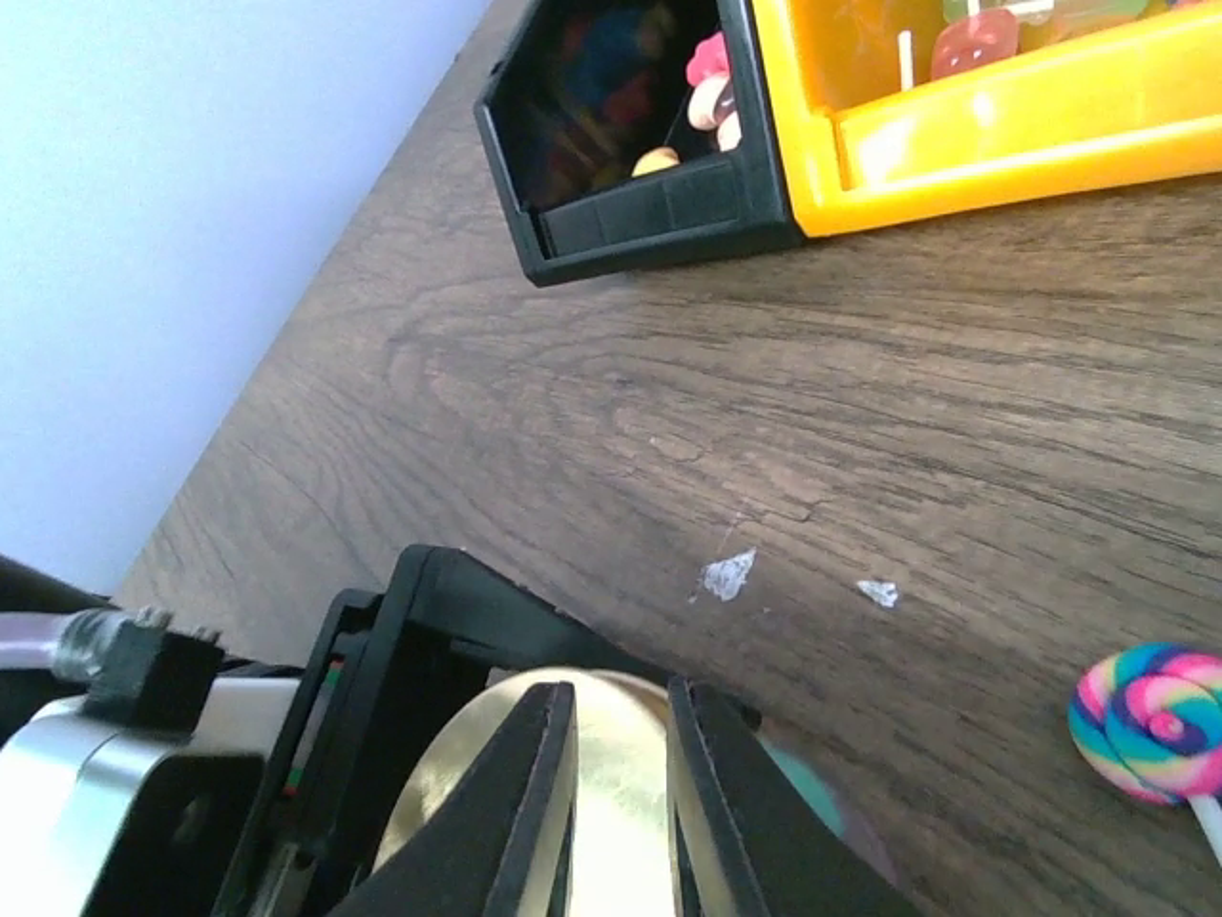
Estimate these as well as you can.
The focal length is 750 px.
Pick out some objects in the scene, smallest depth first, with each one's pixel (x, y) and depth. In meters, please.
- colorful swirl lollipop: [1148, 717]; 0.123 m
- red lollipop: [991, 35]; 0.194 m
- black plastic bin: [594, 161]; 0.294 m

